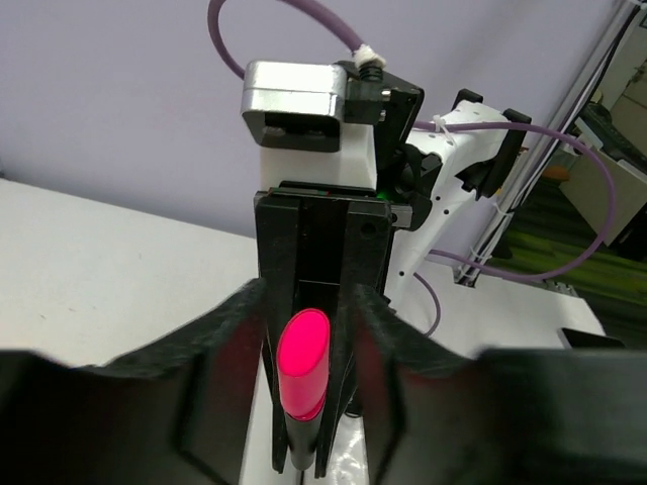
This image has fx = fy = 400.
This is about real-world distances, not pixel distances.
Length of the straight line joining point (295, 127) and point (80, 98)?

The estimated distance from point (80, 98) to point (295, 127) is 72.6 cm.

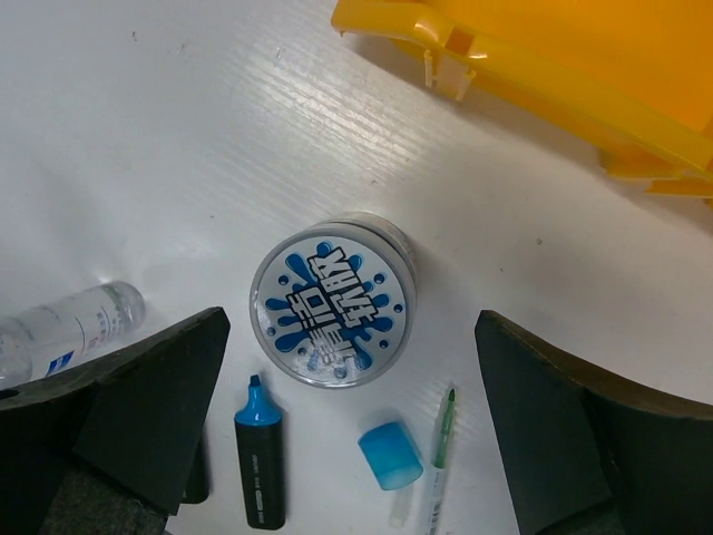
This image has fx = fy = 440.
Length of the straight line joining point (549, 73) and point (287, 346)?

The estimated distance from point (287, 346) to point (549, 73) is 13.2 cm.

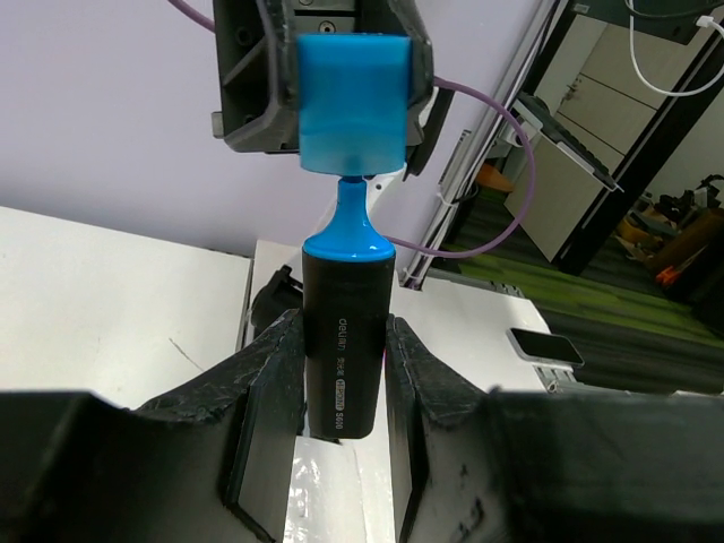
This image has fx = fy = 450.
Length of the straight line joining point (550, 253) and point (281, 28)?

The estimated distance from point (281, 28) to point (550, 253) is 348.5 cm.

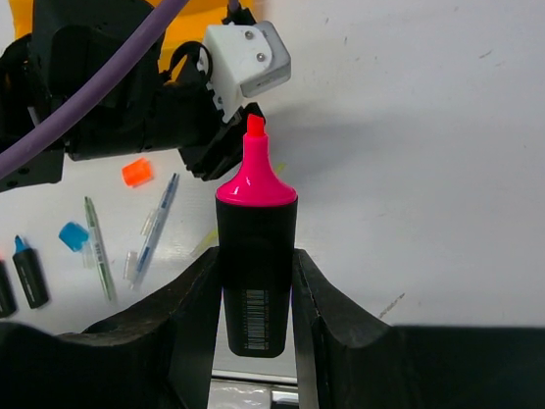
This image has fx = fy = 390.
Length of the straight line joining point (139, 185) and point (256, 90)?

The estimated distance from point (256, 90) to point (139, 185) is 25.4 cm.

